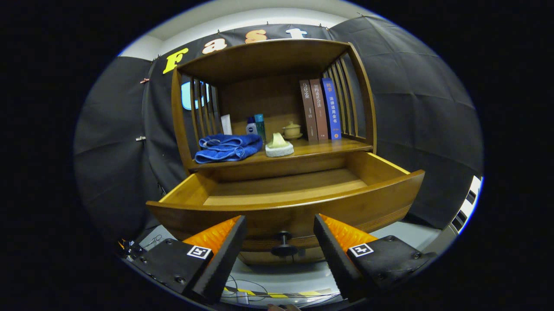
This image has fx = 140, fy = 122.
The nearer to the camera, of point (300, 108) and the drawer at (303, 207), is the drawer at (303, 207).
The z-distance from the camera to point (336, 207) is 15 centimeters.
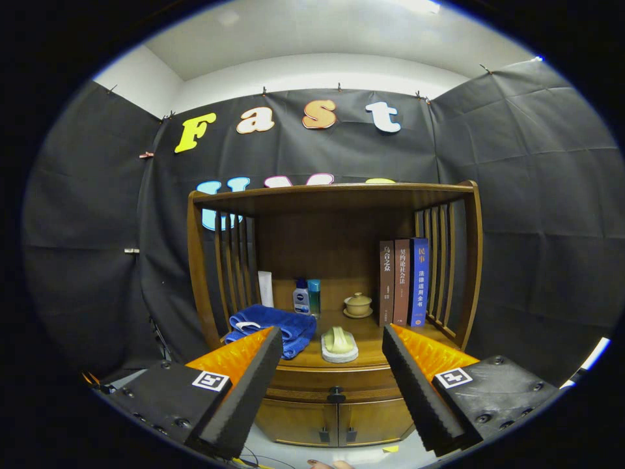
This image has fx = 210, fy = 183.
The nearer to the camera, of point (271, 185) and the reddish book at (402, 281), is the reddish book at (402, 281).
The z-distance from the camera to point (255, 101) is 112 centimeters.
